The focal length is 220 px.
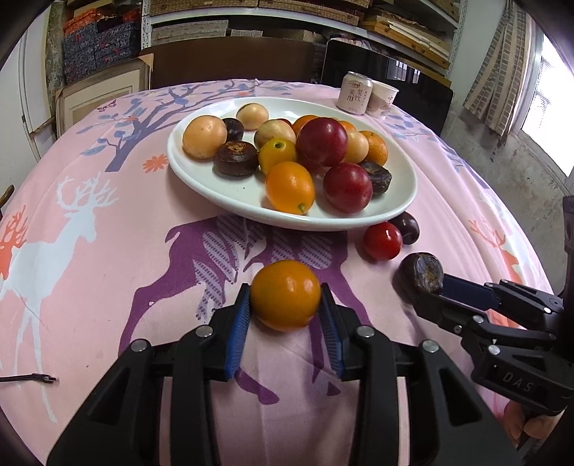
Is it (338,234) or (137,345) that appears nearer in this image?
(137,345)

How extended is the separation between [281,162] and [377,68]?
2.766m

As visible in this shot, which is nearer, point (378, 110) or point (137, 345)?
point (137, 345)

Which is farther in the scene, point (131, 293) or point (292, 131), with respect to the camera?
point (292, 131)

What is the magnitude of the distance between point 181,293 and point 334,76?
3.075 m

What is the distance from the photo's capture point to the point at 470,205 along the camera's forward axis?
0.760 ft

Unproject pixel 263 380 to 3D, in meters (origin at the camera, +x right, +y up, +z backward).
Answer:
(-0.011, -0.076, -0.099)

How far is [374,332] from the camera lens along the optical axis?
0.242ft

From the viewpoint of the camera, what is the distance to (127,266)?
0.126 m

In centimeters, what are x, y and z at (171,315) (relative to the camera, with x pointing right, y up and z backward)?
(-6.7, -4.7, -11.3)

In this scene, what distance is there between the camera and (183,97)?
35.3 centimetres

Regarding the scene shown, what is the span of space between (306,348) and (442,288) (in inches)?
4.14

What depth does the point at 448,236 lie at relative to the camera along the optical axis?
19.2 centimetres

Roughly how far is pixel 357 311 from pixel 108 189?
0.249 m

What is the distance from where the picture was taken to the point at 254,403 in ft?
0.294

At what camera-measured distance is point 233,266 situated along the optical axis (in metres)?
0.142

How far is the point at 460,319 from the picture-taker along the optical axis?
9.1 cm
